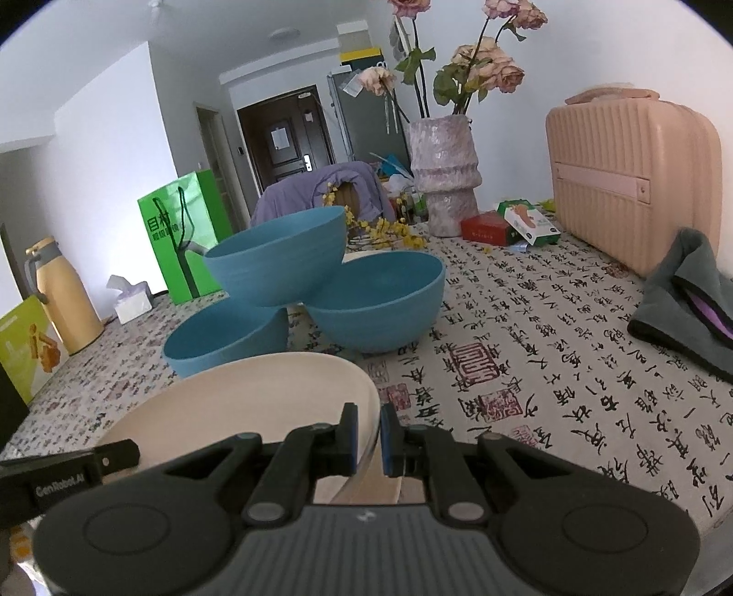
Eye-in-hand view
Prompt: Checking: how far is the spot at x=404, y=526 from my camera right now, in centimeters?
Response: 5.1 centimeters

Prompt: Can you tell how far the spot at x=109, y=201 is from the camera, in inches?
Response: 99.0 inches

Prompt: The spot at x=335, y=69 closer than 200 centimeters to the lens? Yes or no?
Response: no

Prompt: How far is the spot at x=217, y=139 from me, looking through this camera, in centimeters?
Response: 370.7 centimeters

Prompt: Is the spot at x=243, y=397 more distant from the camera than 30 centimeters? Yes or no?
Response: no

